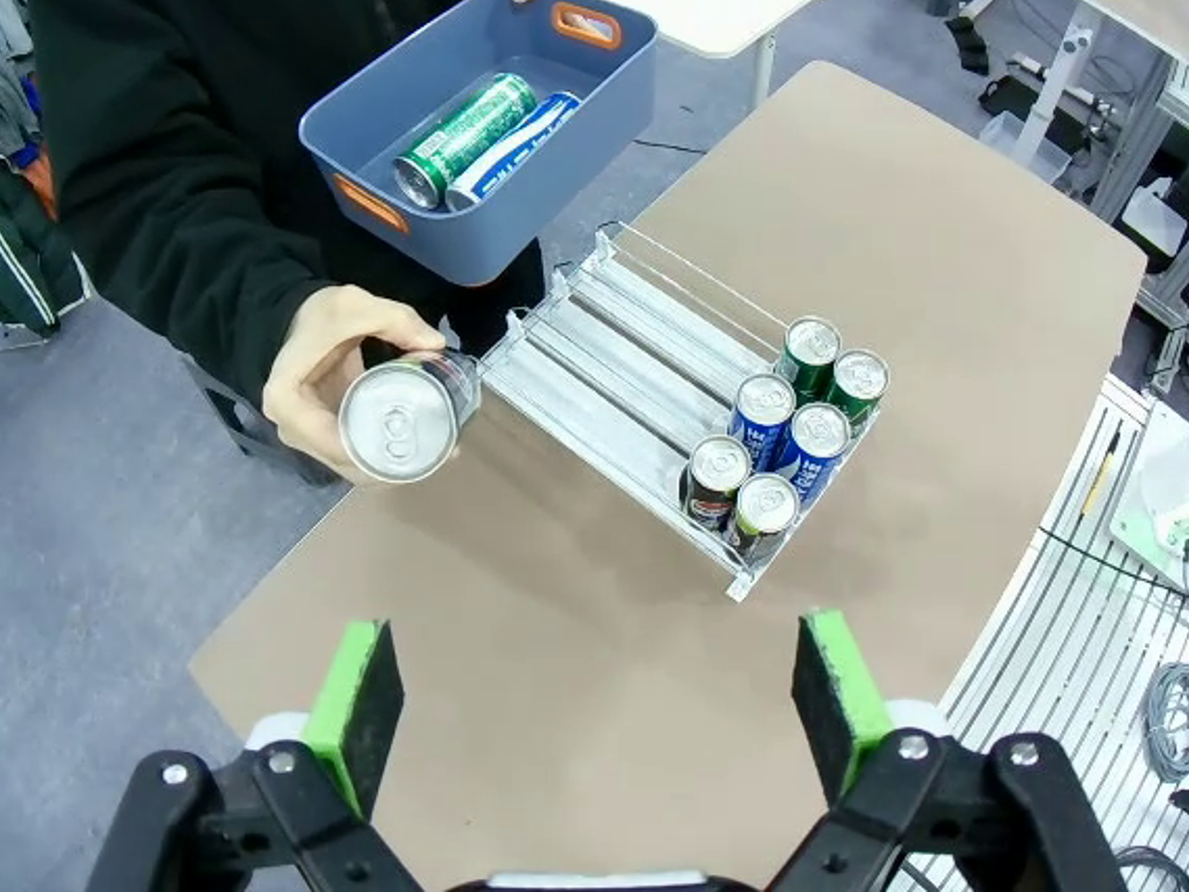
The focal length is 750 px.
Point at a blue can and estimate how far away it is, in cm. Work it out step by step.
Pixel: (765, 402)
Opposite edges: (749, 451), (774, 376)
Size in the image = sqrt((774 - 749)^2 + (451 - 376)^2) = 79 px
Actual size: about 7.0 cm
Depth = focal length * actual size / size in the image = 750 * 7.0 / 79 = 66.5 cm
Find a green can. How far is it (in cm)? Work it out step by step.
Pixel: (811, 349)
Opposite edges: (784, 351), (832, 367)
Size in the image = sqrt((832 - 784)^2 + (367 - 351)^2) = 51 px
Actual size: about 4.5 cm
Depth = focal length * actual size / size in the image = 750 * 4.5 / 51 = 66.2 cm
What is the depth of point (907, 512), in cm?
72.0
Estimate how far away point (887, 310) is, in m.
0.835
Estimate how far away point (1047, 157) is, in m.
2.100
